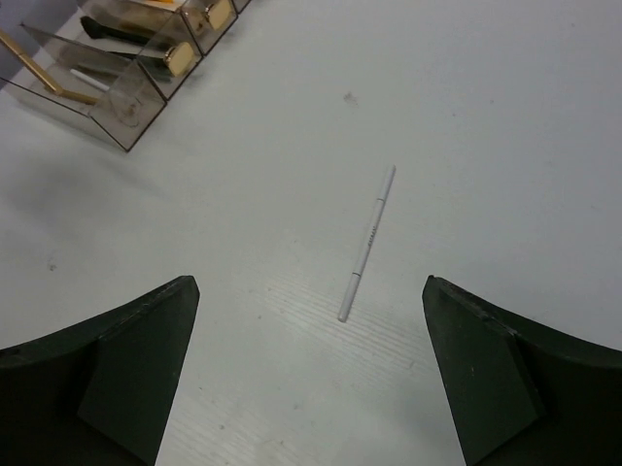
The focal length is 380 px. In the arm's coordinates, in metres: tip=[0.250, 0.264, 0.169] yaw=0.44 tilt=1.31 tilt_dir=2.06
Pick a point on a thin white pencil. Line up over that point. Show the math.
Thin white pencil: at (367, 243)
Going straight down, the gripper lands at: (350, 350)
Offset right in the picture ≈ 0.020 m
Offset up in the picture ≈ 0.089 m
Picture right, in the arm's axes = (cos(yaw), sin(yaw)) = (cos(0.44), sin(0.44)) = (0.905, 0.426)
Picture up, in the arm's axes = (-sin(yaw), cos(yaw)) = (-0.426, 0.905)
Move = offset right × picture right + offset up × picture up = 0.020 × (0.905, 0.426) + 0.089 × (-0.426, 0.905) = (-0.020, 0.089) m
Target = tip + move = (0.250, 0.264) + (-0.020, 0.089) = (0.230, 0.353) m
Length of the move = √((-0.020)² + 0.089²) = 0.091 m
Lined up already (within 0.02 m)? 0.091 ≥ 0.02, so no
